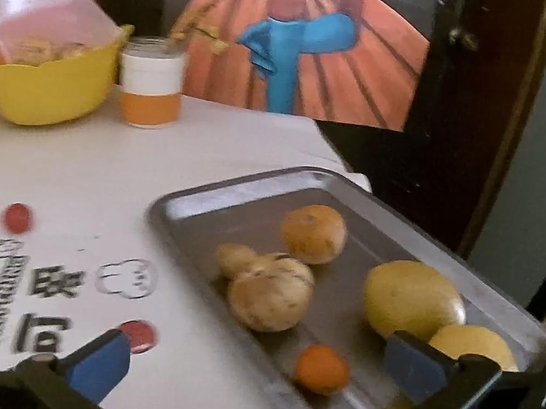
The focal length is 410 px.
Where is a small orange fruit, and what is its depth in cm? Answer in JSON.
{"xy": [321, 368], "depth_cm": 20.2}
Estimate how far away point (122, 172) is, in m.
0.391
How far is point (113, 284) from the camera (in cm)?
26.3
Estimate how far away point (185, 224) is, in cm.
33.4
